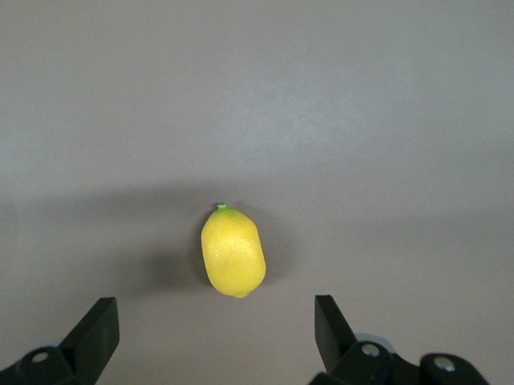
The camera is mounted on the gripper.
Input: Determine the left-right offset of the lemon from the fingertips. (in mm)
Output: 5 mm to the right.
Input: Along the approach vector, what's the offset from the TCP to the lemon? (in mm)
Output: 135 mm.
